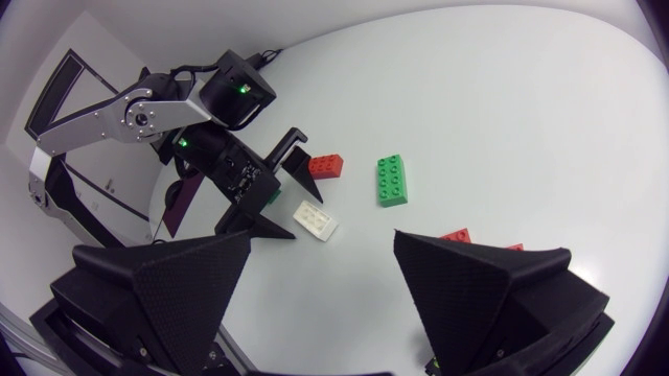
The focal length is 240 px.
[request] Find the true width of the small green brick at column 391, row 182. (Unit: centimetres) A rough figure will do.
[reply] roughly 3 cm
